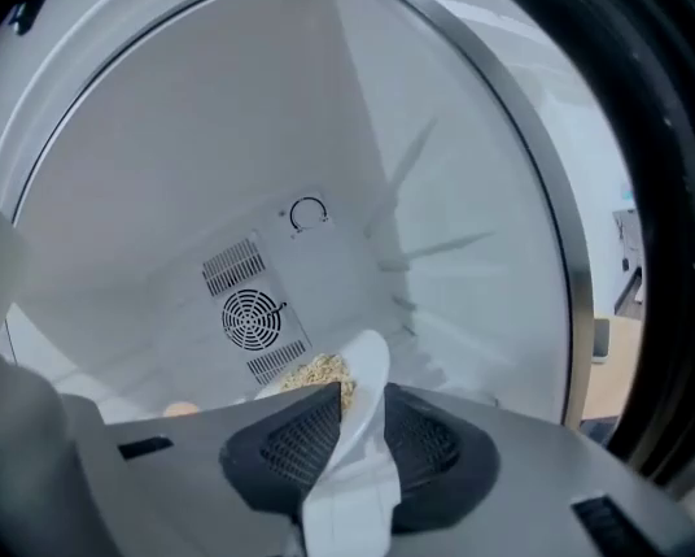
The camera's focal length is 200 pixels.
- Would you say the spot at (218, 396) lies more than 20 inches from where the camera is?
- No.
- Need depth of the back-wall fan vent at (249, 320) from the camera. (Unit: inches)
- Close to 9.2 inches.
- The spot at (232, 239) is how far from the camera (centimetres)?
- Roughly 23.7 centimetres.
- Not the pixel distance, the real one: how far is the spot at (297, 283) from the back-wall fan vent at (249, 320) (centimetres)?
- Around 7.8 centimetres, point to point.
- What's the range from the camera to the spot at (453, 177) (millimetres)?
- Maybe 59 millimetres.
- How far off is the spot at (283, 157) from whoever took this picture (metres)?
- I'd say 0.220 metres.
